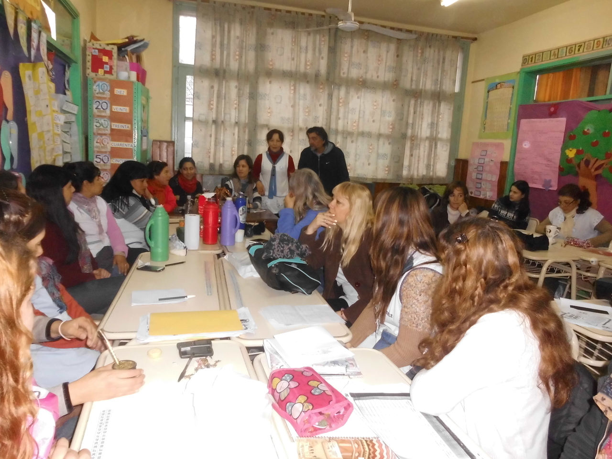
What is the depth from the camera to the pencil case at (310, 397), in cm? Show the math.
Edges: (272, 371), (337, 428)
True size across the view ≈ 23.0 cm
Size in pixels = sqrt((337 - 272)^2 + (428 - 371)^2) = 86 px
Focal length ≈ 460 px
Distance from the camera = focal length * true size / size in pixels = 460 * 23.0 / 86 = 123.0 cm
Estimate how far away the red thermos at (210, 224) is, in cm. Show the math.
Edges: (212, 199), (208, 244)
True size across the view ≈ 31.5 cm
Size in pixels = sqrt((212 - 208)^2 + (244 - 199)^2) = 45 px
Distance from the camera = focal length * true size / size in pixels = 460 * 31.5 / 45 = 322.0 cm
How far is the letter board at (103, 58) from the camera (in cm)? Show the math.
Edges: (100, 43), (100, 76)
True size across the view ≈ 35.0 cm
Size in pixels = 76 - 43 = 33 px
Distance from the camera = focal length * true size / size in pixels = 460 * 35.0 / 33 = 487.9 cm
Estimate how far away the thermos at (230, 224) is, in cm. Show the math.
Edges: (230, 197), (228, 245)
True size across the view ≈ 31.8 cm
Size in pixels = sqrt((230 - 228)^2 + (245 - 197)^2) = 48 px
Distance from the camera = focal length * true size / size in pixels = 460 * 31.8 / 48 = 304.8 cm
